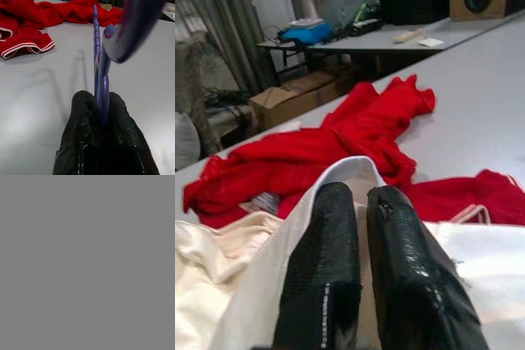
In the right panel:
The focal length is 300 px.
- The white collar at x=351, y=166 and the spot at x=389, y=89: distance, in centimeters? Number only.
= 54
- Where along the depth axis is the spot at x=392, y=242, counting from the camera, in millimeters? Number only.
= 66
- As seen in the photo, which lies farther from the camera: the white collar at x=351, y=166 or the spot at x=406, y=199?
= white collar at x=351, y=166
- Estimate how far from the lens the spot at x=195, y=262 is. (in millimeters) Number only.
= 197
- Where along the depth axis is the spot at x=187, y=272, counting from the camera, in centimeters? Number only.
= 19
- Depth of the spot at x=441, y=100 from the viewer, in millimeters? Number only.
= 574
